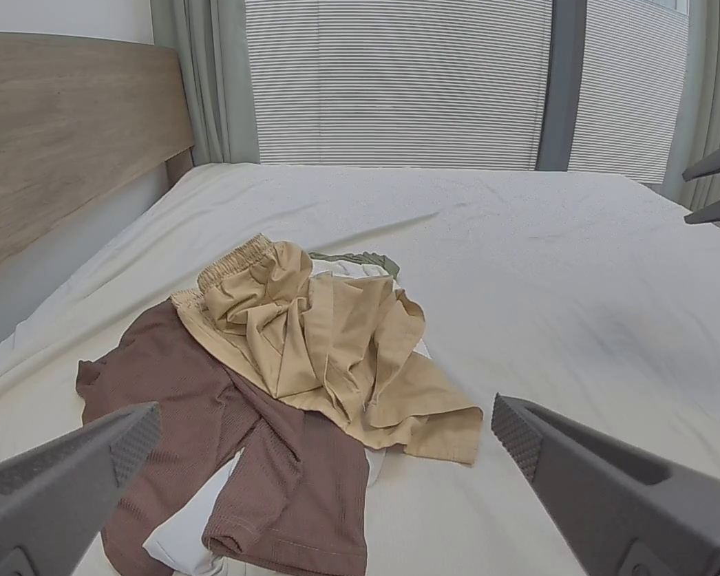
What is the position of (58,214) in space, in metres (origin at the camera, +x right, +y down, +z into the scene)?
(-0.597, -0.126, 0.547)

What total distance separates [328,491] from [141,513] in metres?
0.166

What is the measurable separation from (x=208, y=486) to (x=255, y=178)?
103.6cm

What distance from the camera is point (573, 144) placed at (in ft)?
4.771

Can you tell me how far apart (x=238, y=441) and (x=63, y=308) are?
42.0 centimetres

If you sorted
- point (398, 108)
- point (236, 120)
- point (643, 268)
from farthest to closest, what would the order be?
point (398, 108), point (236, 120), point (643, 268)

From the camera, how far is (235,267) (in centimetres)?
43.9

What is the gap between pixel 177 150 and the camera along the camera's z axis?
1.098 metres

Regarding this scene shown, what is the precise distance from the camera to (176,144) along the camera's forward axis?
3.564 feet

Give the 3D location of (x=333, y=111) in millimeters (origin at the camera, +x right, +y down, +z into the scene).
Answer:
(-101, -741, 1376)

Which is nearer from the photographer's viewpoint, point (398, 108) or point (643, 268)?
point (643, 268)

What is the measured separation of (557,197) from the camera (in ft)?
3.605

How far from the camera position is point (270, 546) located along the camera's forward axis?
24.8 centimetres

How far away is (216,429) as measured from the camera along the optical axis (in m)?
0.336

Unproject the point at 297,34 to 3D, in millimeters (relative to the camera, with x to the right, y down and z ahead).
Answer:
(-233, -1016, 1190)

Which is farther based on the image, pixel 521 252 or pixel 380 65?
pixel 380 65

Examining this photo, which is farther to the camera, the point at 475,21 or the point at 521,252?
the point at 475,21

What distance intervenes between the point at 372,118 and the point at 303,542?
58.21 inches

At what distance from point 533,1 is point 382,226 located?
1343 mm

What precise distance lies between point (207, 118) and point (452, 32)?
3.541ft

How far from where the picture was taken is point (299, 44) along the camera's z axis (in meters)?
1.213

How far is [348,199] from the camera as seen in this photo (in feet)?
3.268

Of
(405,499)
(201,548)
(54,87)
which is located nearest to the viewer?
(201,548)
